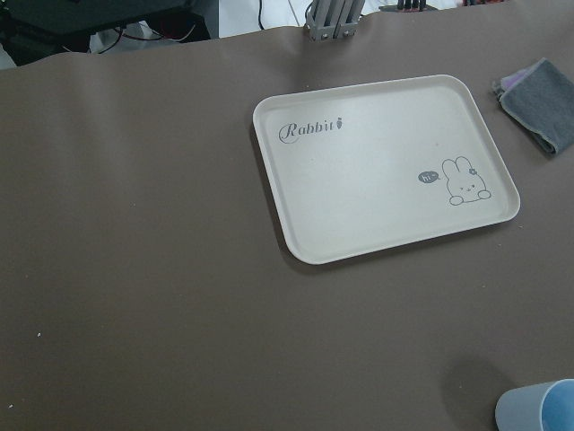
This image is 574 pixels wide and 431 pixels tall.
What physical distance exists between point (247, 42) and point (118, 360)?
423 mm

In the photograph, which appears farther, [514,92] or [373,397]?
[514,92]

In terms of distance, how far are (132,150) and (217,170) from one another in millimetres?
100

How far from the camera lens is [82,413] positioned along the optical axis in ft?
1.251

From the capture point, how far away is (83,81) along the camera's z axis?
0.507 m

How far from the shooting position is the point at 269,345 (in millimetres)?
427

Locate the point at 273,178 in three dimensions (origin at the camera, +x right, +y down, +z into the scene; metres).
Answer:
(-0.016, -0.047, 0.494)

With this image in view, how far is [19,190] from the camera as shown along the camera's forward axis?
447 millimetres

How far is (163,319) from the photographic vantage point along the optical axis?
421 mm

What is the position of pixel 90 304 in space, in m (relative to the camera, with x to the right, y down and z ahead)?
(-0.197, 0.087, 0.416)

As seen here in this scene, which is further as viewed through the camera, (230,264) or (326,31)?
(326,31)

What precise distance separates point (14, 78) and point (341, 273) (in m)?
0.448

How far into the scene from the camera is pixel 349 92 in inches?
21.86

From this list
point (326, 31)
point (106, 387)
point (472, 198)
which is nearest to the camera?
point (106, 387)

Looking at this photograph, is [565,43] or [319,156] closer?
[319,156]

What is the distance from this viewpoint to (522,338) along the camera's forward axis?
470 mm

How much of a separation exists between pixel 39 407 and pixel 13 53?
43.3 centimetres

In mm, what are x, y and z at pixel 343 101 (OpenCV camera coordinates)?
(74, -153, 550)

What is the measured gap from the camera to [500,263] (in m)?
0.500

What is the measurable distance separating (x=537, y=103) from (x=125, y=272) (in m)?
0.589

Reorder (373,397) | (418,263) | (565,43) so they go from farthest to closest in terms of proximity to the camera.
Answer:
(565,43) → (418,263) → (373,397)

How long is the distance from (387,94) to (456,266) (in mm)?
244

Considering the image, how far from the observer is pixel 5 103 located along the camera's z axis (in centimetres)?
48.1
